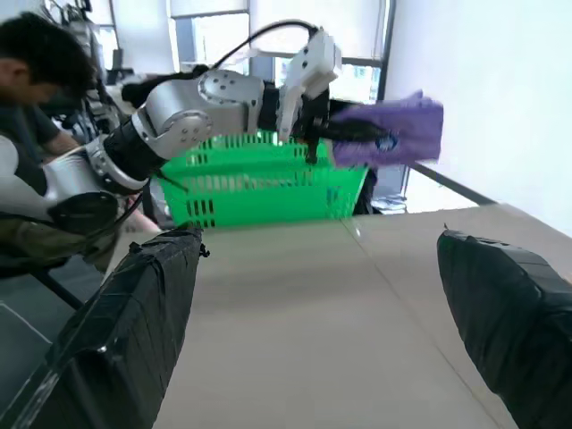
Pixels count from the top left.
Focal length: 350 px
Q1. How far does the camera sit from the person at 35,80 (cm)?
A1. about 88.5 centimetres

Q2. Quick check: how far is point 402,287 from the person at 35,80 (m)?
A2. about 0.992 metres

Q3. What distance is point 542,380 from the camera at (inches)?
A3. about 2.5 inches

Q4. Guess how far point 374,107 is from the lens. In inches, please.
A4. about 14.4 inches

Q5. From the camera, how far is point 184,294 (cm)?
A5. about 8.5 centimetres

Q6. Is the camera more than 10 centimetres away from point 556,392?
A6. no

